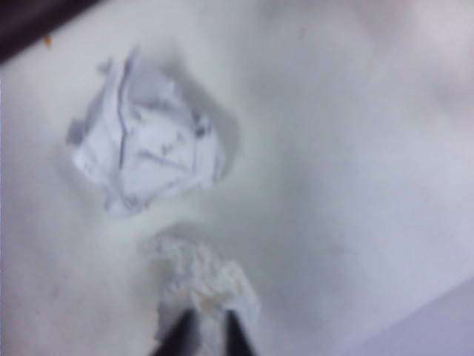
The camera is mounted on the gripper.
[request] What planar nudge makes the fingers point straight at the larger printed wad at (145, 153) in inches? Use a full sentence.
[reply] For a straight-on approach to the larger printed wad at (145, 153), shift the end effector 0.9 inches left and 1.3 inches up.
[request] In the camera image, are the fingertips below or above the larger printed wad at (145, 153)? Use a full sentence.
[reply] The fingertips appear below the larger printed wad at (145, 153) in the camera image.
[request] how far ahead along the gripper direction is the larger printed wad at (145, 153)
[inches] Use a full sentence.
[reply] Along the gripper's pointing direction, the larger printed wad at (145, 153) lies ahead of the fingertips by 1.5 inches.
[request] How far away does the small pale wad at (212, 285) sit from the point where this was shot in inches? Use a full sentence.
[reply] In camera coordinates, the small pale wad at (212, 285) has a depth of 5.1 inches.
